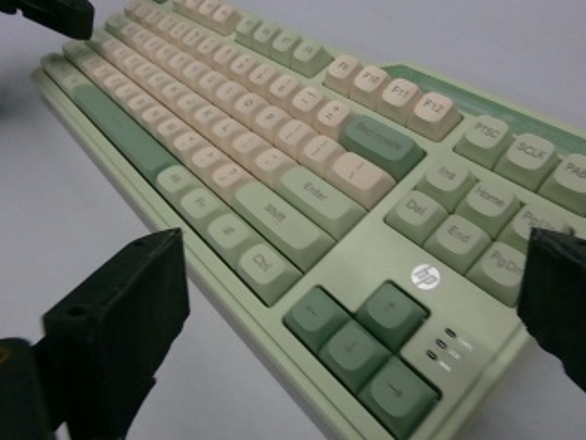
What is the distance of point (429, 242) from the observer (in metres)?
0.144

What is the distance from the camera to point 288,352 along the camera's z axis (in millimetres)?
136

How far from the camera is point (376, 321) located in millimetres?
129

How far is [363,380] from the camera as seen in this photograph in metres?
0.122

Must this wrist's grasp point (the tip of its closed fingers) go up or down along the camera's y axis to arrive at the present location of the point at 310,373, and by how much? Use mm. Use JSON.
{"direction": "down", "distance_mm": 42}

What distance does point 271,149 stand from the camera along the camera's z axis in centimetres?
18.8

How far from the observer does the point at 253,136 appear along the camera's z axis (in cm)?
19.6

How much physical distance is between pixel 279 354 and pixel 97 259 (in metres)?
0.124

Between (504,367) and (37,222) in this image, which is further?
(37,222)

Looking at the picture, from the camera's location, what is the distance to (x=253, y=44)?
245 millimetres

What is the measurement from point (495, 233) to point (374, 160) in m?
0.058

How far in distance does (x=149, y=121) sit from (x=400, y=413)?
0.191 meters

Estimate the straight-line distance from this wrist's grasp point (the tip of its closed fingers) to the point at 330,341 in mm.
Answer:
35

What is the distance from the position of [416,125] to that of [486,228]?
61 millimetres

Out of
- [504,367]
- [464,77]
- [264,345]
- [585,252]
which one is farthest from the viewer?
[464,77]

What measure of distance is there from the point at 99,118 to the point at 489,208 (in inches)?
8.65

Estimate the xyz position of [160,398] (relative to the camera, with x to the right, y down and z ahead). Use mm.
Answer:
(-52, 71, 159)

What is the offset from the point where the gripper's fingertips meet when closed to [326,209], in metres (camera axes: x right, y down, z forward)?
(-0.002, -0.013, 0.048)

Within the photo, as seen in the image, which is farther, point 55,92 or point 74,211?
point 55,92

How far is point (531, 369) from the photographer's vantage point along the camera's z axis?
137 mm

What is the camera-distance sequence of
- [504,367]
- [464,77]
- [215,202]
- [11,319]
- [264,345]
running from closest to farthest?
[504,367]
[264,345]
[215,202]
[11,319]
[464,77]

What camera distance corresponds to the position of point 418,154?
0.170 meters

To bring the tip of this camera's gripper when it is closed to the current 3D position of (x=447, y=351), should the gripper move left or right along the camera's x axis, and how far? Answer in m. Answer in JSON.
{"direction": "right", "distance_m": 0.034}

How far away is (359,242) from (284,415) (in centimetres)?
7.0

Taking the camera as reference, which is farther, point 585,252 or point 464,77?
point 464,77

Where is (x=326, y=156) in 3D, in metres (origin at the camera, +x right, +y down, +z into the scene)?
(0.015, -0.028, 0.176)

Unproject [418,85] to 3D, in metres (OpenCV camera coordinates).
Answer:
(0.063, -0.067, 0.195)
